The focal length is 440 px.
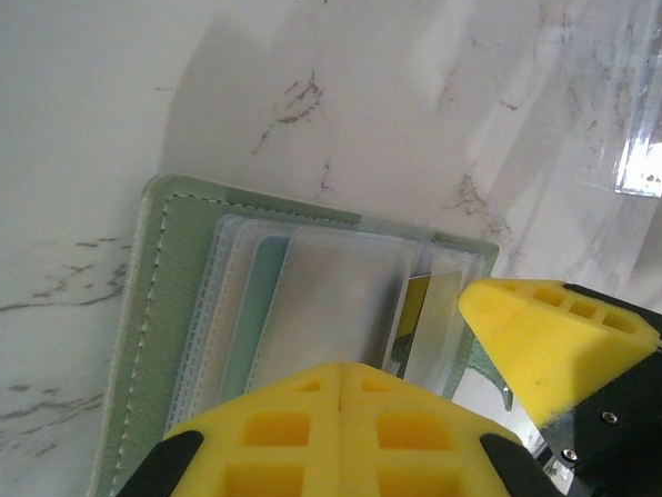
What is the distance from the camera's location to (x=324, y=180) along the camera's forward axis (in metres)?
0.106

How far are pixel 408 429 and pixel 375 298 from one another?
2.53 inches

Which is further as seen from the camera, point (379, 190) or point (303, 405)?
point (379, 190)

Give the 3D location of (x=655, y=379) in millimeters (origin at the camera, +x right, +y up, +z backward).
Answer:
(103, -42, -135)

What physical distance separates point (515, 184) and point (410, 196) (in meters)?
0.083

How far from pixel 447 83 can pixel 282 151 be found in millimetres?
65

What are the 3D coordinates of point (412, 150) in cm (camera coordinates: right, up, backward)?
(2.4, 2.9, -12.8)

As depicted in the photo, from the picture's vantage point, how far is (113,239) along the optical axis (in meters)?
0.074

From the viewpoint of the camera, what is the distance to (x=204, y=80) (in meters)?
0.077

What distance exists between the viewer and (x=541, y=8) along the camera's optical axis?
159 millimetres

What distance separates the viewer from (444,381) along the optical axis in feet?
0.655

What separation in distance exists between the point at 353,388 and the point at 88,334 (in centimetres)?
4.8

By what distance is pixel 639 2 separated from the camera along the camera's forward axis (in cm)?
24.1

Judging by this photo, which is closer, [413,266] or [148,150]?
[148,150]

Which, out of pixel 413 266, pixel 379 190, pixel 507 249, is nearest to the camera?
pixel 379 190

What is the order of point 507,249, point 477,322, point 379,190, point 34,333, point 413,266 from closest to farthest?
point 34,333
point 379,190
point 413,266
point 477,322
point 507,249

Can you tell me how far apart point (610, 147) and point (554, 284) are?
0.616ft

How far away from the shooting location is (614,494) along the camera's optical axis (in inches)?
5.49

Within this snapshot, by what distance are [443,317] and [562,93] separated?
120 mm

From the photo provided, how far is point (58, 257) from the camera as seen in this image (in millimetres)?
68

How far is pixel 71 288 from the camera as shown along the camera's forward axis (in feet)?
0.233

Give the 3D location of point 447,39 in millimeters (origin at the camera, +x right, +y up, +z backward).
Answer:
(33, 60, -123)

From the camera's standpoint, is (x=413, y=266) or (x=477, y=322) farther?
(x=477, y=322)
